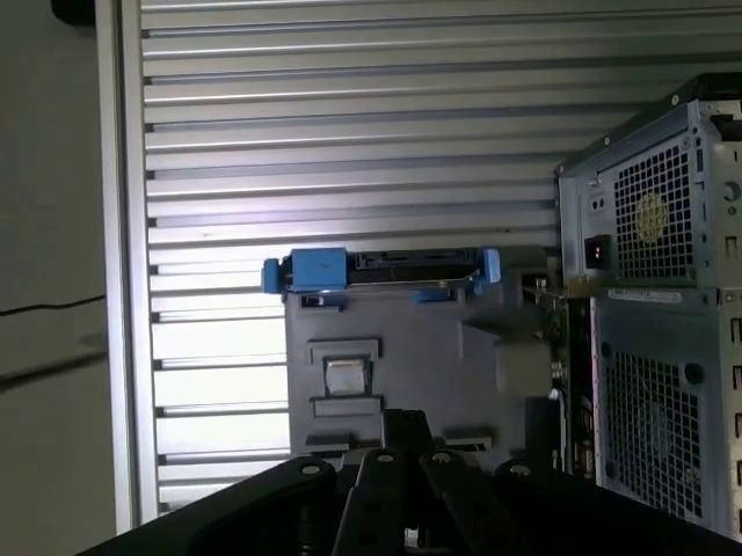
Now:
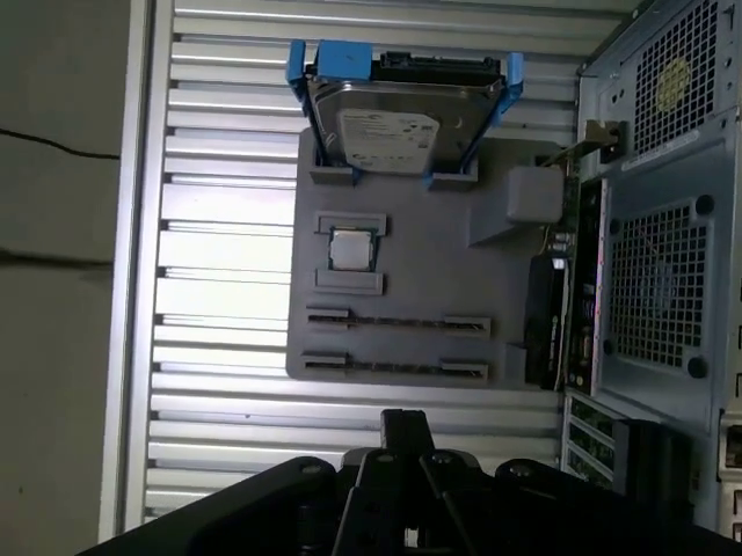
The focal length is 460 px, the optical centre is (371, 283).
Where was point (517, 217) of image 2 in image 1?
[507, 392]
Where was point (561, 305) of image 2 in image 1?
[560, 438]
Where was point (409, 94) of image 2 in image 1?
[387, 288]
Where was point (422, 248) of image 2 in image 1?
[416, 366]
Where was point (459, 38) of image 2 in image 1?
[434, 147]
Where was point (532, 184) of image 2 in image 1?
[519, 363]
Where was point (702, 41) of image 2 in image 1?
[675, 187]
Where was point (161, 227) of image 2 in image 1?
[155, 368]
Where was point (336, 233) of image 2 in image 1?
[330, 364]
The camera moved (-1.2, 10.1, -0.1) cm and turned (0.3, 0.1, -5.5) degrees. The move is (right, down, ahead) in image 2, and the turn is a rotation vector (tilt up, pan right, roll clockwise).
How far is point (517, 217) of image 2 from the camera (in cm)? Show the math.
Match in image 1: (507, 392)
Lens distortion: small
Corrected for the turn = (507, 392) rotated by (-0.3, -0.1, 5.5) degrees = (495, 407)
Disparity in y = 407 - 217 = 190 px
Pixels from centre = 407 - 283 = 124 px
Depth = (focal length * move down - pixels from centre * move ahead) / disparity = (460 * 10.1 - 124 * (-0.1)) / 190 = (4646 - (-12.4)) / 190 = 4658.4 / 190 = 24.5 cm
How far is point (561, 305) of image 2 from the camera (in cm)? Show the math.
Match in image 1: (560, 438)
Lens distortion: small
Corrected for the turn = (560, 438) rotated by (-0.3, -0.1, 5.5) degrees = (544, 458)
Disparity in y = 458 - 305 = 153 px
Pixels from centre = 458 - 283 = 175 px
Depth = (focal length * move down - pixels from centre * move ahead) / disparity = (460 * 10.1 - 175 * (-0.1)) / 153 = (4646 - (-17.5)) / 153 = 4663.5 / 153 = 30.5 cm
